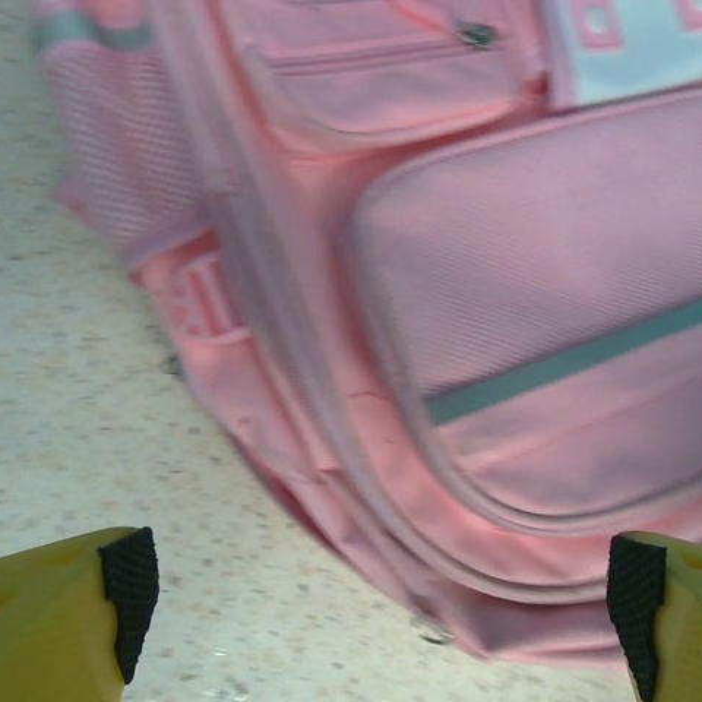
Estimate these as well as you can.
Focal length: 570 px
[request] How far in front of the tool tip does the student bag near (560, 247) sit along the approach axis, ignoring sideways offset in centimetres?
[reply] 14.3 cm.
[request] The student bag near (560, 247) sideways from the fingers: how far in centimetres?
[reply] 6.8 cm right.
